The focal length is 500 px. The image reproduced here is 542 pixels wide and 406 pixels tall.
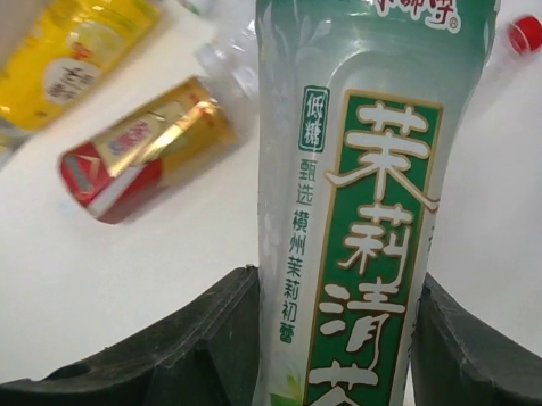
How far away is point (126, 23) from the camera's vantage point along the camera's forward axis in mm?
472

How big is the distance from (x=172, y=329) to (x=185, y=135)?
34.0 cm

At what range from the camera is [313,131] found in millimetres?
107

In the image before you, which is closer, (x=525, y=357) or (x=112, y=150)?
(x=525, y=357)

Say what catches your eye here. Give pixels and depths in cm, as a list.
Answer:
- green-labelled tea bottle [362, 229]: 10.8 cm

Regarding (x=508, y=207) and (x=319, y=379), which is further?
(x=508, y=207)

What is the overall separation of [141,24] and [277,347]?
431 millimetres

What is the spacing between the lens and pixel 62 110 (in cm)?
51.2

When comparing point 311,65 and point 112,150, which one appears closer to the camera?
point 311,65

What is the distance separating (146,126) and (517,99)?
324mm

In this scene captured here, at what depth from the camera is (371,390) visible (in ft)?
0.367

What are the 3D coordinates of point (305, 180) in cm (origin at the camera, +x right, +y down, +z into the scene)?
(0.8, -0.5, 10.9)

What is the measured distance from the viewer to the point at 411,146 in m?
0.105

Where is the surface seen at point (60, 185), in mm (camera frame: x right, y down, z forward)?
(-198, -16, 510)

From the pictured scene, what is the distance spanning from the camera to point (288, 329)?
114 mm

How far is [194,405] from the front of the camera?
3.32 inches

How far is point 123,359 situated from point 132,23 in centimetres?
44.5

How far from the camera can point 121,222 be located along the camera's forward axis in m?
0.487
